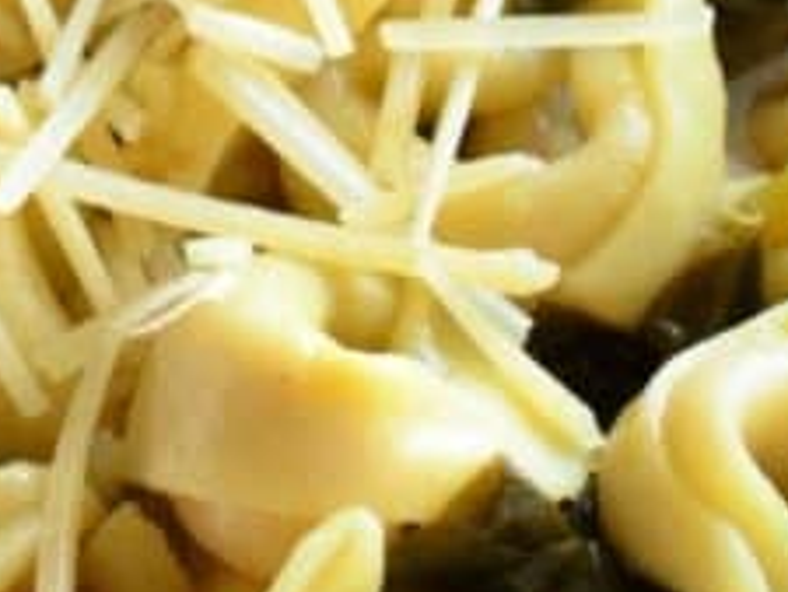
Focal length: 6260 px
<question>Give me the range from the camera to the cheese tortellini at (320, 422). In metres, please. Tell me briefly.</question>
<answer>I'd estimate 0.414 m.</answer>
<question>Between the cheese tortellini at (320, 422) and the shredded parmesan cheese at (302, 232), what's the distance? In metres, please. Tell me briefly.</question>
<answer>Best guess: 0.014 m.</answer>
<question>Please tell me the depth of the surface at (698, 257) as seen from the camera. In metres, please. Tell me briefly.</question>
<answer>I'd say 0.445 m.</answer>
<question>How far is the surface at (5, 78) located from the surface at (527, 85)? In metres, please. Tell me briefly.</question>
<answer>Straight line: 0.038 m.</answer>
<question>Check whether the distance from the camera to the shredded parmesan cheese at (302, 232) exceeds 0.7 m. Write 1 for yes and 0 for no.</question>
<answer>0</answer>
